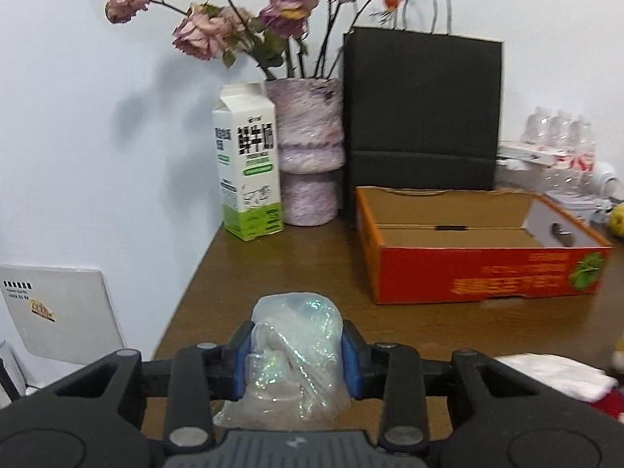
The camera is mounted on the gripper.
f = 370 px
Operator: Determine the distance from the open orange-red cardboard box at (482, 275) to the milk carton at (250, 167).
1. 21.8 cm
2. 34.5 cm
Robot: 2.
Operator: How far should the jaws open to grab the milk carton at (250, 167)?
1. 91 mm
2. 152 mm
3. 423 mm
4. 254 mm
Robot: 1.
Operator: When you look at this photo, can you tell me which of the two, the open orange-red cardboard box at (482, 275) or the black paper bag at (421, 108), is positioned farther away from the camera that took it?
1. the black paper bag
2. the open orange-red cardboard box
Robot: 1.
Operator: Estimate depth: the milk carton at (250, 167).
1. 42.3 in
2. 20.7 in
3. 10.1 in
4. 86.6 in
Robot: 2.
